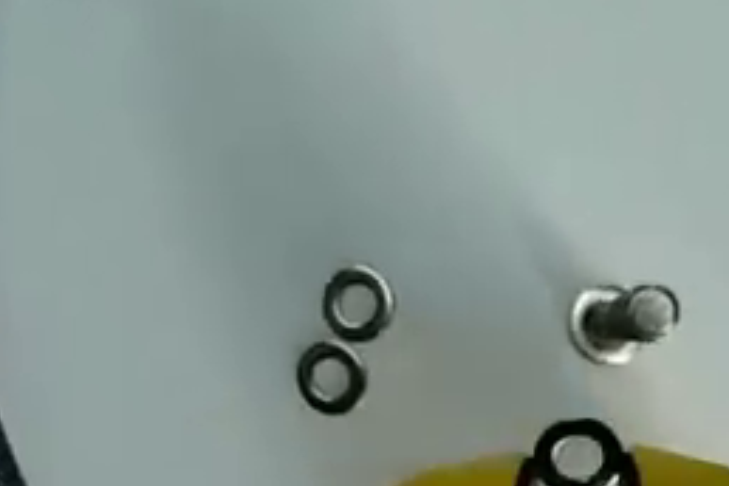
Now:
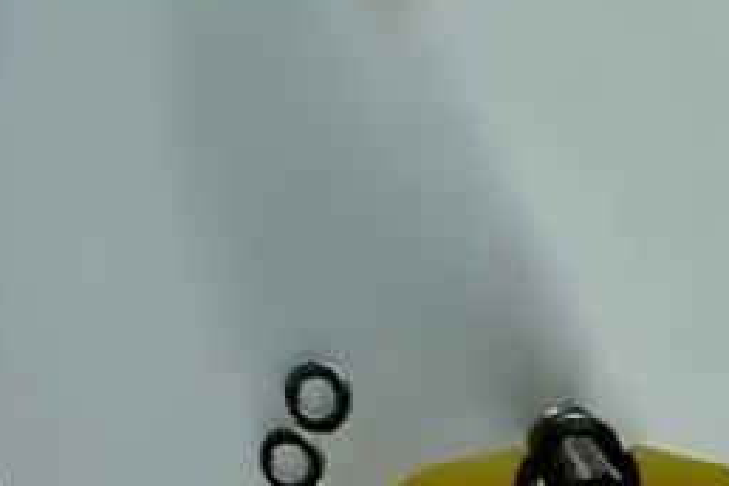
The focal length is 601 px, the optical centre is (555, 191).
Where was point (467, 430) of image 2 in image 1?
[514, 330]
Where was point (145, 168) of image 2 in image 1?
[160, 111]
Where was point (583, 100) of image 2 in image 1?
[597, 1]
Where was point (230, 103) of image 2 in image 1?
[245, 37]
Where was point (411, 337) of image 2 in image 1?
[447, 239]
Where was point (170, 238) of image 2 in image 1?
[190, 175]
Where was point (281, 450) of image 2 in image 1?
[317, 377]
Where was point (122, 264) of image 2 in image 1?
[140, 208]
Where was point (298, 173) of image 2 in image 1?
[319, 93]
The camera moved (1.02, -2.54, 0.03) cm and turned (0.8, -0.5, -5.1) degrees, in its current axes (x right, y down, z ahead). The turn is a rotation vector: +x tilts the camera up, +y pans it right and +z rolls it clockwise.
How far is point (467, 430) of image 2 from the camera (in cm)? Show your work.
In image 1: (514, 330)
Lens distortion: too large to triangulate
Depth: about 14.0 cm
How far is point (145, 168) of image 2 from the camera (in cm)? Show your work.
In image 1: (160, 111)
Lens distortion: too large to triangulate
Depth: about 15.2 cm
